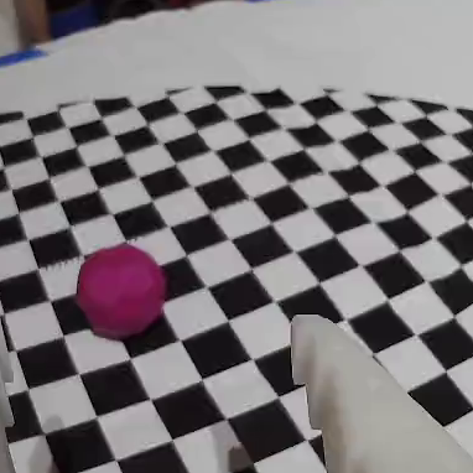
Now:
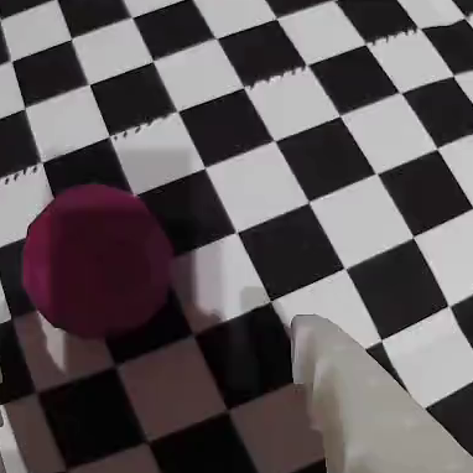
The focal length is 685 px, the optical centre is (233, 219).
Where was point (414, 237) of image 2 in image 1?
[319, 283]
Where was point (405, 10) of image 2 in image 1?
[316, 162]
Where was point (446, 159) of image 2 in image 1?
[341, 241]
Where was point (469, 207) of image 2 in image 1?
[357, 265]
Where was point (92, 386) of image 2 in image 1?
[115, 369]
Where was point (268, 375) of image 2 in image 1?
[227, 359]
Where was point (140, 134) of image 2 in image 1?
[145, 239]
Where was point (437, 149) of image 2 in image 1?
[335, 236]
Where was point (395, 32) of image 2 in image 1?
[309, 175]
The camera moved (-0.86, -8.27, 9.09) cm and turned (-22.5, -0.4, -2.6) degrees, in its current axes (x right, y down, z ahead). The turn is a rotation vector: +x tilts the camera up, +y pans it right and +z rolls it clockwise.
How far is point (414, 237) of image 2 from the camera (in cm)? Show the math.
Same point in image 1: (319, 283)
Lens distortion: too large to triangulate
Depth: about 16.9 cm
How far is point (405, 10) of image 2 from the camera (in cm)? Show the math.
Same point in image 1: (316, 162)
Lens distortion: too large to triangulate
Depth: about 20.4 cm
